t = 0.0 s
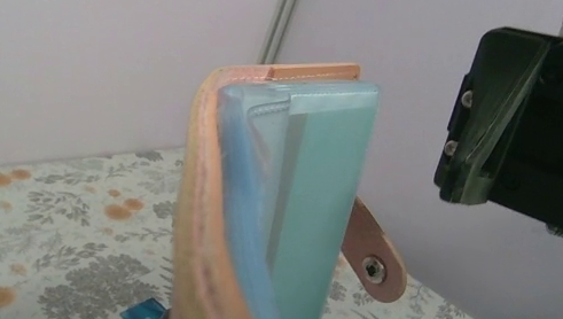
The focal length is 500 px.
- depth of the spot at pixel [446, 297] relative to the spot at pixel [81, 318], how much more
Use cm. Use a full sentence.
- The difference in camera distance, the spot at pixel [446, 297] minus the spot at pixel [81, 318], is 40.4 cm.
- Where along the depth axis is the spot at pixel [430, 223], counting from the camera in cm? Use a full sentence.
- The depth at the spot at pixel [430, 223] is 90.4 cm.
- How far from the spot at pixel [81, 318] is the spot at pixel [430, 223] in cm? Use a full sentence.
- The direct distance between the spot at pixel [430, 223] and the spot at pixel [81, 318] works out to 61.7 cm.
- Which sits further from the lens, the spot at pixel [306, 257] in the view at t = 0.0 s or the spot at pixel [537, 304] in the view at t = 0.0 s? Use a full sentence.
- Between the spot at pixel [537, 304] in the view at t = 0.0 s and the spot at pixel [306, 257] in the view at t = 0.0 s, the object deeper in the scene is the spot at pixel [537, 304] in the view at t = 0.0 s.
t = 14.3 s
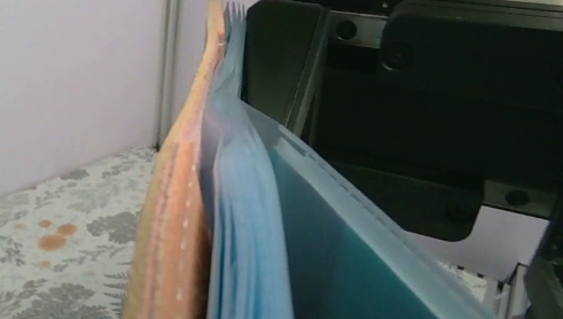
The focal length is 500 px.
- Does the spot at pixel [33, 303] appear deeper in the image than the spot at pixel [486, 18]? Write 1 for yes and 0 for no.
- 1
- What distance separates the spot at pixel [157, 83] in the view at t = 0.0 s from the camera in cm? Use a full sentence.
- Measured from the camera, the spot at pixel [157, 83] in the view at t = 0.0 s is 86.0 cm away.
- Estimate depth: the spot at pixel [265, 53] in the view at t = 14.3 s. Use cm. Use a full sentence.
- From the lens, the spot at pixel [265, 53] in the view at t = 14.3 s is about 12.0 cm away.
